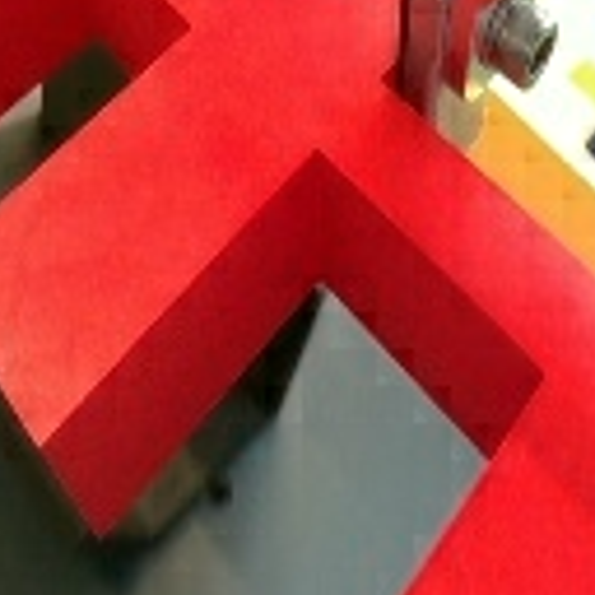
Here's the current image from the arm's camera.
pixel (188, 141) camera depth ... 11.4 centimetres
pixel (522, 402) camera depth ... 10.5 centimetres
pixel (383, 44) camera depth ... 12.2 centimetres
pixel (337, 536) camera depth ... 22.2 centimetres
pixel (39, 109) camera depth ... 27.0 centimetres
pixel (239, 62) camera depth ... 12.0 centimetres
pixel (369, 290) camera range ... 12.5 centimetres
